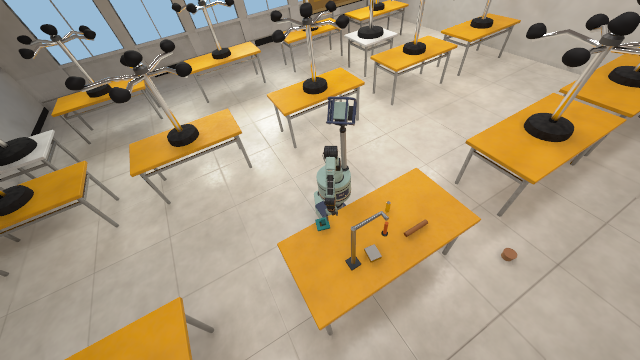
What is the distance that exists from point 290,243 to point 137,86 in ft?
15.569

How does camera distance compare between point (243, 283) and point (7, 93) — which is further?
point (7, 93)

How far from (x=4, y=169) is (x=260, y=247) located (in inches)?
148.58

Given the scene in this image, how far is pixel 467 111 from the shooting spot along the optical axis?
4355mm

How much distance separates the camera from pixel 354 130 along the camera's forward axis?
170.04 inches

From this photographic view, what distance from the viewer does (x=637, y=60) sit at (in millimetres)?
3553

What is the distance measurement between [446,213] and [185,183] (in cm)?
367.3

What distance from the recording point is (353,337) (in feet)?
7.479

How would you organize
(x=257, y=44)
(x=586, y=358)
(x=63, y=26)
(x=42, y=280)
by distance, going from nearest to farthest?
1. (x=586, y=358)
2. (x=42, y=280)
3. (x=63, y=26)
4. (x=257, y=44)

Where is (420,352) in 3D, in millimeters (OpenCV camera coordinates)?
(888, 1523, 2156)

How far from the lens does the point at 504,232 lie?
2806mm

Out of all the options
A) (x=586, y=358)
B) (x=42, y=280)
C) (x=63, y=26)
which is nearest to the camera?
(x=586, y=358)

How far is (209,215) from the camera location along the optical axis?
3393 millimetres

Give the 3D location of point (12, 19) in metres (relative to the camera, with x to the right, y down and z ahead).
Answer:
(-6.175, -3.223, 4.903)

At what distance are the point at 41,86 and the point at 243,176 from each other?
19.687 ft

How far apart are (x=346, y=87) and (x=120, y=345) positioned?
3.877 m

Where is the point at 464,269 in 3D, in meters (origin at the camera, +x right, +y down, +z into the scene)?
(1.528, 0.946, 2.581)

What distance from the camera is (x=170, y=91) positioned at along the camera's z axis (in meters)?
6.075

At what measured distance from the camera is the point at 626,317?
2.174 metres

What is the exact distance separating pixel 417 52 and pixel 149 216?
5.097 meters

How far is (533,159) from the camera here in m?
2.523

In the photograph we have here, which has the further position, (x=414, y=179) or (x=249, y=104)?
(x=249, y=104)

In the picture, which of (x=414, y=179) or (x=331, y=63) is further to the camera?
(x=331, y=63)
